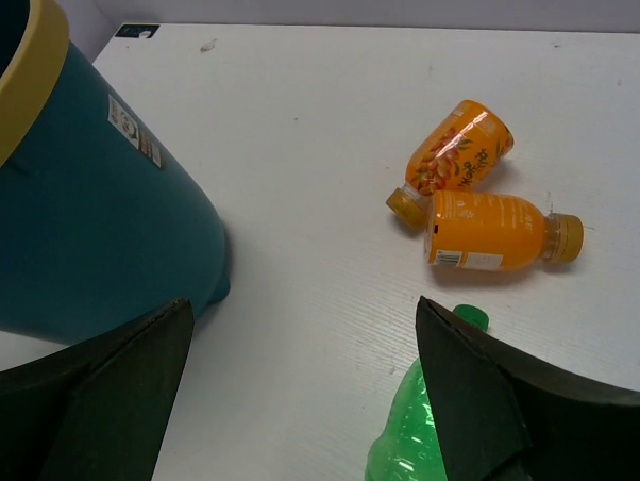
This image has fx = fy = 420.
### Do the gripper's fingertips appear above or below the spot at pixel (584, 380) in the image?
above

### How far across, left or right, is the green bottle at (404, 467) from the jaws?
62 mm to the right

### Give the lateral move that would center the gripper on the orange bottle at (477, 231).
125 mm to the right

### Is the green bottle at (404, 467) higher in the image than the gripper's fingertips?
no

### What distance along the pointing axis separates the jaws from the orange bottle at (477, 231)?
138 mm

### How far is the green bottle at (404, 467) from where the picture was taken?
274 mm

